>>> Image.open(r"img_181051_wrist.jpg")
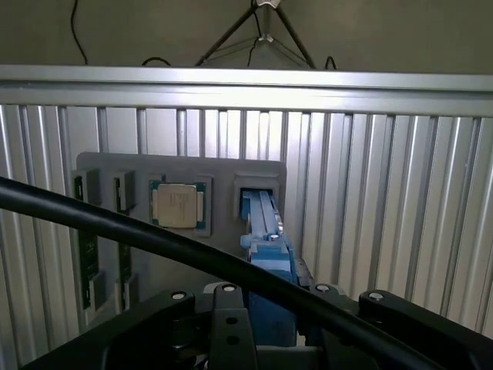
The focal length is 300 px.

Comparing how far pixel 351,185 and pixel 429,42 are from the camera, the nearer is pixel 351,185.
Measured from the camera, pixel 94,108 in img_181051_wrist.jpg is 29.3 cm away.
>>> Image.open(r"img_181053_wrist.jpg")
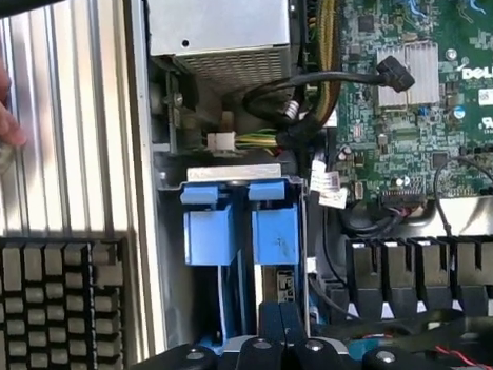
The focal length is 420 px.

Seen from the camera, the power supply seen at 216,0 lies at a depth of 18.3 cm.
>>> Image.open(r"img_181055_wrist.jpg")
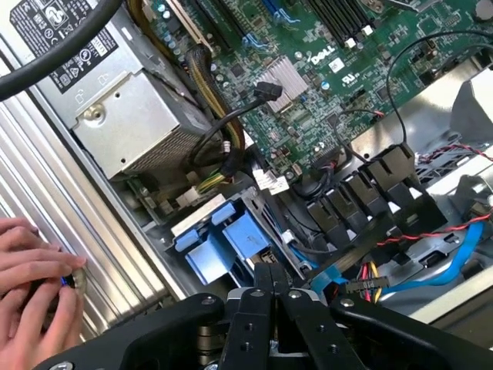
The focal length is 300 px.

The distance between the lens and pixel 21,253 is 33.4 cm.
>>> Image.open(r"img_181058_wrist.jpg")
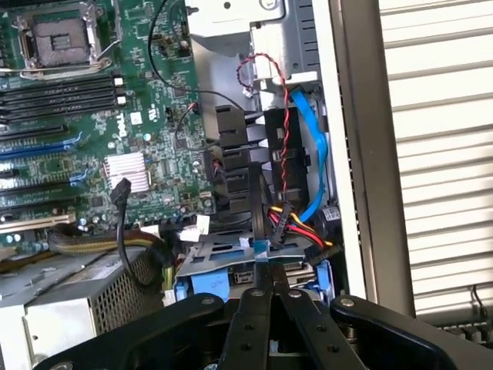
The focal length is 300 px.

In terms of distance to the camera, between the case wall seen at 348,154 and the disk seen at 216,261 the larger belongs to the disk.
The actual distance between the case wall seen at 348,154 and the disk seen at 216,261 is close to 13.0 cm.
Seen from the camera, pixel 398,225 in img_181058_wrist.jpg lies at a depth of 21.0 cm.
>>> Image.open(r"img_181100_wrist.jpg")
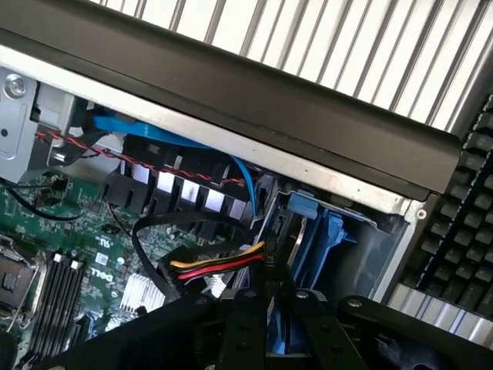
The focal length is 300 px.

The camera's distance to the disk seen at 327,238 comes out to 20.1 cm.
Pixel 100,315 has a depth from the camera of 34.8 cm.
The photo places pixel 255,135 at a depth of 15.3 cm.
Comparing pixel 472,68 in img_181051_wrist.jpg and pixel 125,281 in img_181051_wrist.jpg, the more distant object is pixel 472,68 in img_181051_wrist.jpg.
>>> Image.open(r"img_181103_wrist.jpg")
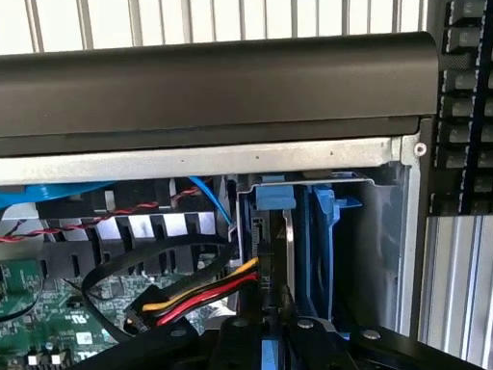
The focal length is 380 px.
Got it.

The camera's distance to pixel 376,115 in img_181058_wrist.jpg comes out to 20.4 cm.
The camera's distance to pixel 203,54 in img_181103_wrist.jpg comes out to 13.9 cm.
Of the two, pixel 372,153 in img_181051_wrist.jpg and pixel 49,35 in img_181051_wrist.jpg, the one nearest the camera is pixel 372,153 in img_181051_wrist.jpg.
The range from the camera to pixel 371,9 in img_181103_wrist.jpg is 30.0 cm.
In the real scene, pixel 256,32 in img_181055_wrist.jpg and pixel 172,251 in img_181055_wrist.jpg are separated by 25.2 cm, point to point.
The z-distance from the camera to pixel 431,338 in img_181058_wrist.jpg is 8.3 cm.
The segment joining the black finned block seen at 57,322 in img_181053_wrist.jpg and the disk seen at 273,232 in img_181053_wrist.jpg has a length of 25.0 cm.
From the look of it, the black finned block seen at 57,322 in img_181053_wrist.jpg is 34.7 cm from the camera.
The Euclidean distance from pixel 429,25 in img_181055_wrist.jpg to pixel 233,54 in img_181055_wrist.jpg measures 20.7 cm.
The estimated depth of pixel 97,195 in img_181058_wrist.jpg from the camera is 35.5 cm.
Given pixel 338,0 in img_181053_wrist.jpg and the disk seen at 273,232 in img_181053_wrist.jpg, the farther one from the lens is pixel 338,0 in img_181053_wrist.jpg.
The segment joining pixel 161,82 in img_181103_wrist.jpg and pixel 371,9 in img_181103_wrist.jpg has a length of 23.1 cm.
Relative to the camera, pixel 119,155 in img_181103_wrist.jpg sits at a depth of 14.3 cm.
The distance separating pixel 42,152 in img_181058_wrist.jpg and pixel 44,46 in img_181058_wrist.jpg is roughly 12.0 cm.
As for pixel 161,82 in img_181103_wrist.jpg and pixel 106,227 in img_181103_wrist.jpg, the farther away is pixel 106,227 in img_181103_wrist.jpg.
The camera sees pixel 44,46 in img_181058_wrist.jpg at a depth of 34.0 cm.
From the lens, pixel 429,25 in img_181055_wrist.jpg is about 31.3 cm away.
